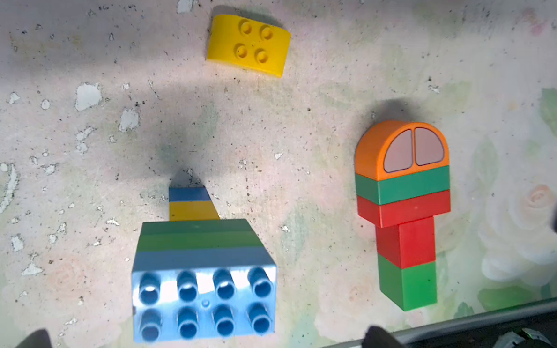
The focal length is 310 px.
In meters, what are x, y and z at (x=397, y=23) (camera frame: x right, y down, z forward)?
(0.096, -0.120, 0.290)

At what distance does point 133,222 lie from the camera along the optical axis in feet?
0.81

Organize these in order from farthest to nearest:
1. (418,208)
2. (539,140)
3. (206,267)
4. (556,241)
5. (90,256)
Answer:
1. (556,241)
2. (539,140)
3. (418,208)
4. (90,256)
5. (206,267)

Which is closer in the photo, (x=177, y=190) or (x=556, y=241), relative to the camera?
(x=177, y=190)

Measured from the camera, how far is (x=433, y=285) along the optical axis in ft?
1.04

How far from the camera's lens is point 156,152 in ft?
0.79

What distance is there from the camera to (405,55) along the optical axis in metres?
0.30

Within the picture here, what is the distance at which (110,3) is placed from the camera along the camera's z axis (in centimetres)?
20.8

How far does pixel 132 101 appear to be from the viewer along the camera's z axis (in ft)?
0.75

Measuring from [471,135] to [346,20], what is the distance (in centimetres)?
15.7

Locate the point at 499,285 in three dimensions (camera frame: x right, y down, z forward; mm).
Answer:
(217, 104, 389)

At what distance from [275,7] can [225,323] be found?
0.22m

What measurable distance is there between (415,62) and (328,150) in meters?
0.10

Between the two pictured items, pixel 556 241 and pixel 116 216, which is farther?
pixel 556 241

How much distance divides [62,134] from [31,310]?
0.14m

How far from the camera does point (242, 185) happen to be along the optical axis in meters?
0.27

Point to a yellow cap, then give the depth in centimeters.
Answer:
(248, 46), 23.1 centimeters

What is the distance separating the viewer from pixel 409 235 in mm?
298
